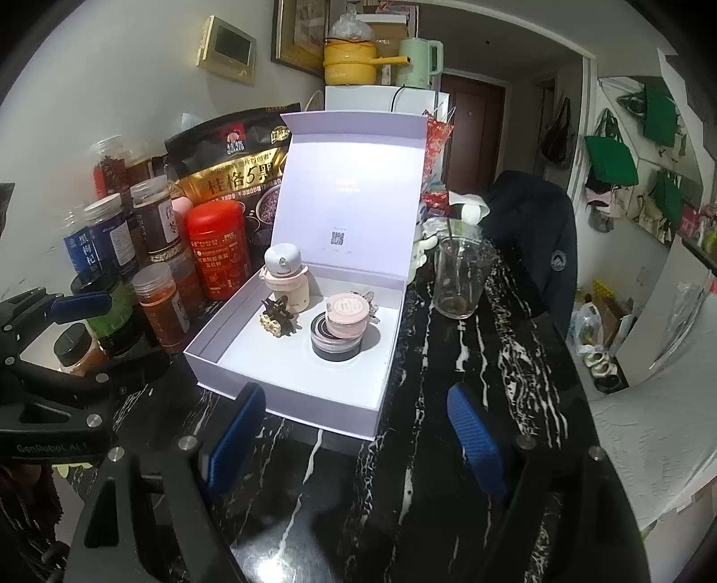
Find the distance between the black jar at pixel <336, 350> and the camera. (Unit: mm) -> 329 mm.
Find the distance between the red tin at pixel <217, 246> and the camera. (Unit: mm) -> 374 mm.
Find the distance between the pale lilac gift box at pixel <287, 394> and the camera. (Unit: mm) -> 248 mm.
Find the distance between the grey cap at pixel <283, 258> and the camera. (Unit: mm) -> 340 mm.
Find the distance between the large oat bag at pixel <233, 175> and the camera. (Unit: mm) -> 401 mm.
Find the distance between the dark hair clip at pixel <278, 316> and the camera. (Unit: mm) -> 364 mm.
